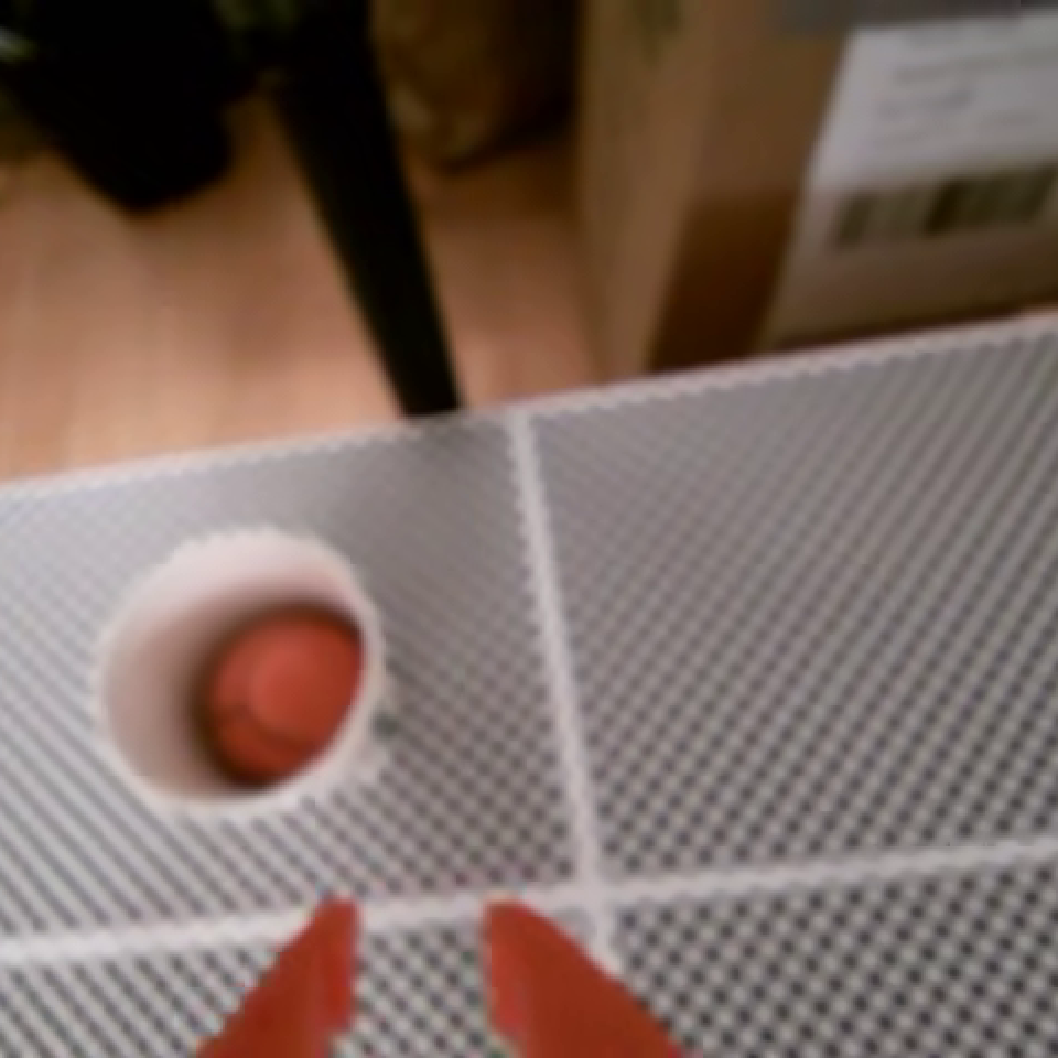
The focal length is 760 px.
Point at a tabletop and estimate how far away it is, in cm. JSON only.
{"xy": [810, 640], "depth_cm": 31.3}
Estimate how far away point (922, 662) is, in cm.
30.6
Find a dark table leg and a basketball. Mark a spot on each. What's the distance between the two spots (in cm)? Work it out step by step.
Dark table leg: at (378, 245), depth: about 26.8 cm
Basketball: at (281, 695), depth: about 26.2 cm
Gap across the image: about 15.9 cm
Depth gap = 26.8 - 26.2 = 0.6 cm
Distance = sqrt(gap across the image^2 + depth gap^2) = sqrt(15.9^2 + 0.6^2) = 15.9 cm
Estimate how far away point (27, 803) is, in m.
0.327
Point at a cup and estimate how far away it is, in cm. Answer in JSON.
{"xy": [148, 660], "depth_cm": 26.1}
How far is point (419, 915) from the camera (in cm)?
29.9
